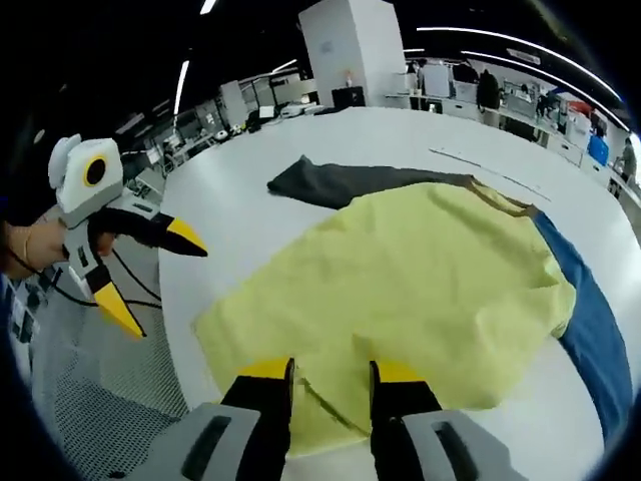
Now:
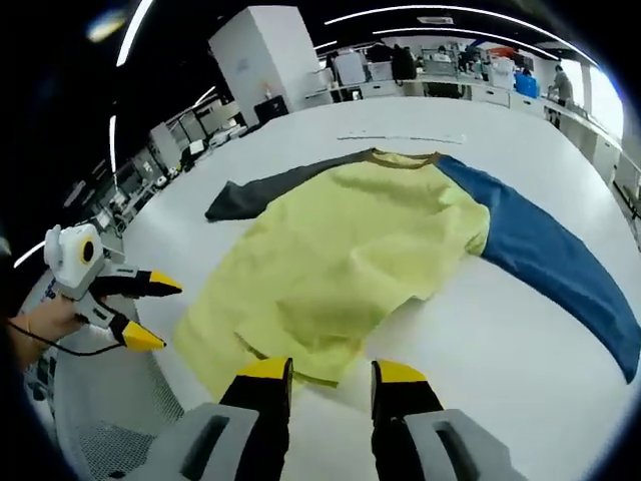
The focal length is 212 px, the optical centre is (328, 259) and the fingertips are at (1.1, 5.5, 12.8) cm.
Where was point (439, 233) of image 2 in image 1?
[546, 314]
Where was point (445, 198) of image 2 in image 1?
[548, 269]
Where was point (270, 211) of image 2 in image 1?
[354, 209]
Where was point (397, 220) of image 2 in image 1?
[502, 277]
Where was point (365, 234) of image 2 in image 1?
[467, 281]
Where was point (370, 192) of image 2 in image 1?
[469, 227]
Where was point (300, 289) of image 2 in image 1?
[388, 328]
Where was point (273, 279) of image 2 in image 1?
[352, 300]
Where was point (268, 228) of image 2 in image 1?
[349, 229]
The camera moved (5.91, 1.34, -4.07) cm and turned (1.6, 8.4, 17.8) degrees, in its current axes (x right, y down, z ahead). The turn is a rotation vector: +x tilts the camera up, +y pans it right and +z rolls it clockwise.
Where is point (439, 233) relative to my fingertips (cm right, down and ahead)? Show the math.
Same point in image 1: (546, 314)
Lens distortion: too large to triangulate
Depth ~ 17.0 cm
Right of the camera ~ 9.9 cm
Down from the camera ~ -2.3 cm
From the fingertips = (right, down, depth) - fingertips = (9.9, -2.3, 17.0) - (1.1, 5.5, 12.8) = (8.8, -7.8, 4.2) cm
Between the fingers? no
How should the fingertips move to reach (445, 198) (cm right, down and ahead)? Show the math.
Same point in image 1: (548, 269)
Lens distortion: too large to triangulate
Depth ~ 19.0 cm
Right of the camera ~ 12.1 cm
Down from the camera ~ -6.3 cm
From the fingertips = (right, down, depth) - fingertips = (12.1, -6.3, 19.0) - (1.1, 5.5, 12.8) = (11.0, -11.8, 6.2) cm
Between the fingers? no
